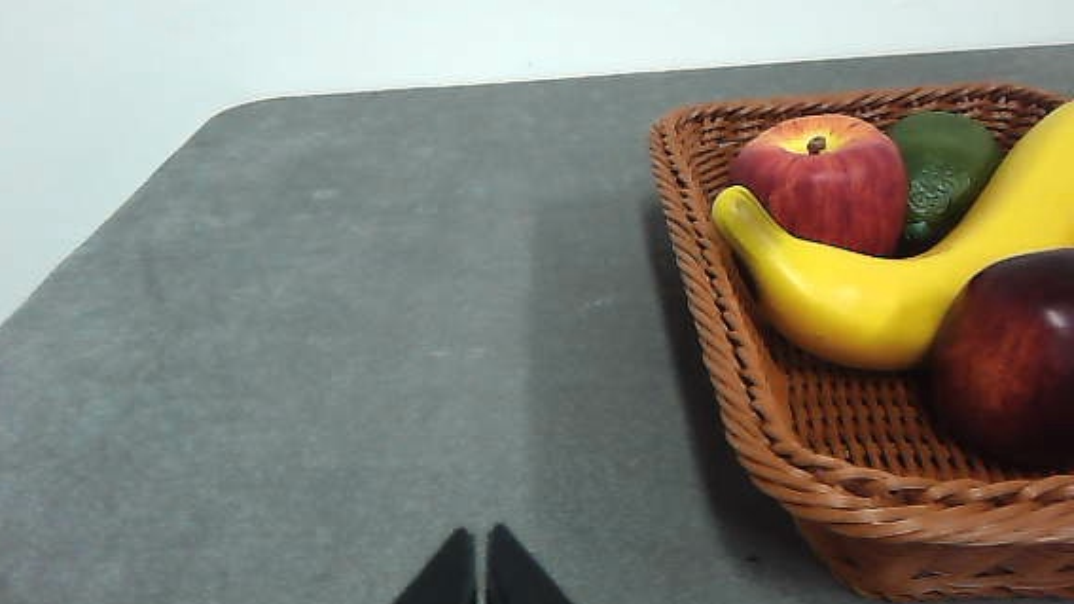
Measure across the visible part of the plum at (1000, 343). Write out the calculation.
True span ≈ 6.1 cm
Edge pixels: (1000, 264), (1000, 461)
Span in pixels = 461 - 264 = 197 px
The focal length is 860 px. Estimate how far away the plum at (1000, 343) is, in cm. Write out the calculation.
Depth = focal length * true span / span in pixels = 860 * 6.1 / 197 = 26.6 cm
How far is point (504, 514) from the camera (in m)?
0.290
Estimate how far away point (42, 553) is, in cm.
29.1
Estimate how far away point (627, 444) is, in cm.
31.5
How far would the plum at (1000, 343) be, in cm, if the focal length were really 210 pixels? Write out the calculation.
Depth = focal length * true span / span in pixels = 210 * 6.1 / 197 = 6.5 cm
